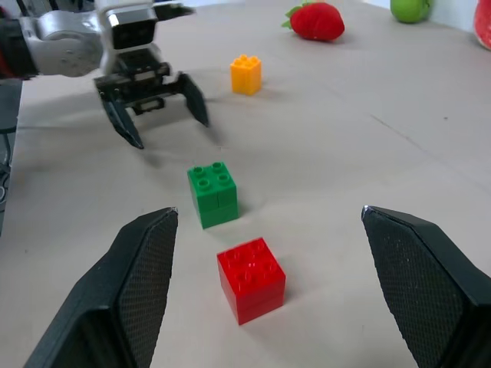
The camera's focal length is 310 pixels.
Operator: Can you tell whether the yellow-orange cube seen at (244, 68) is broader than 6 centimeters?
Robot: No
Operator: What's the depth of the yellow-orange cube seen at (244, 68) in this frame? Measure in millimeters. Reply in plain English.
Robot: The z-distance from the camera to the yellow-orange cube seen at (244, 68) is 380 millimeters.
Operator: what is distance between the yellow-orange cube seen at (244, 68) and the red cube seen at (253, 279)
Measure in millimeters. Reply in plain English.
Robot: As the crow flies, the yellow-orange cube seen at (244, 68) to the red cube seen at (253, 279) is 292 millimeters.
